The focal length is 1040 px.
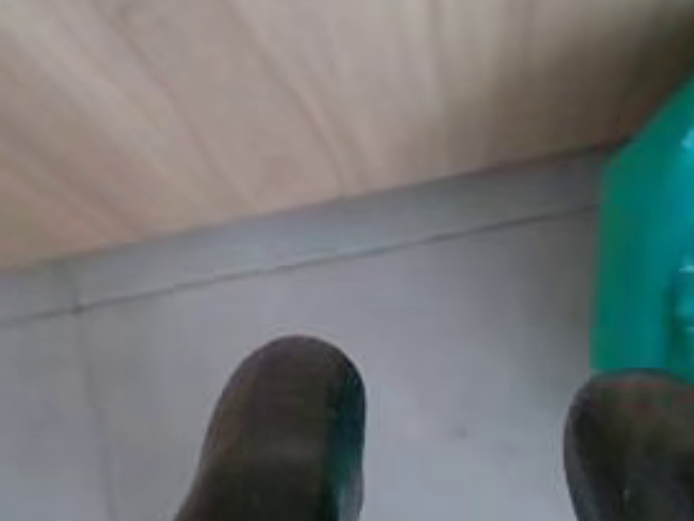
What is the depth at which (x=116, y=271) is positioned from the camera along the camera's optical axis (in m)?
0.685

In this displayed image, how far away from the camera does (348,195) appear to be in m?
0.608

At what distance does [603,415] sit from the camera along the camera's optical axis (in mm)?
92

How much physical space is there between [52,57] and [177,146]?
119mm

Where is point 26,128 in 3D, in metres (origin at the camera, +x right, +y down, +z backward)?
(-0.131, -0.054, -0.429)

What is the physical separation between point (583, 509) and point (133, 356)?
1.969 feet

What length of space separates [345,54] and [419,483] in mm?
311

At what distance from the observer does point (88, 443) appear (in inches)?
26.04

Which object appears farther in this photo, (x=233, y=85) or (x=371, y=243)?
(x=371, y=243)

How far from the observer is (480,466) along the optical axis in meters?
0.627

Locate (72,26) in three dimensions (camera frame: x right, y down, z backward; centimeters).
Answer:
(-9.0, -7.6, -34.6)

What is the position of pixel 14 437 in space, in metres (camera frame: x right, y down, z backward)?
(-0.219, 0.116, -0.670)

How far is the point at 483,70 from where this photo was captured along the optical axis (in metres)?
0.451

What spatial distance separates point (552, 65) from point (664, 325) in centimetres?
12.5

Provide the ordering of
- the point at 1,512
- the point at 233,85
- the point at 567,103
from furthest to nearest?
the point at 1,512 → the point at 567,103 → the point at 233,85

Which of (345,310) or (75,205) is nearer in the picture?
(75,205)

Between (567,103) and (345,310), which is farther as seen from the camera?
(345,310)

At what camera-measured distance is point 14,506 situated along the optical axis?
2.162 feet

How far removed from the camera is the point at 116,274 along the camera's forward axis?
68.5cm

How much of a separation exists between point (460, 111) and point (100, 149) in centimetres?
16.9

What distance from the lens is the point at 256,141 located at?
0.496 meters

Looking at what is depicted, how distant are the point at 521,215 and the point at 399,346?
0.113 metres

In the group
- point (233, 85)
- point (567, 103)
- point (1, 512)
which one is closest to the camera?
point (233, 85)
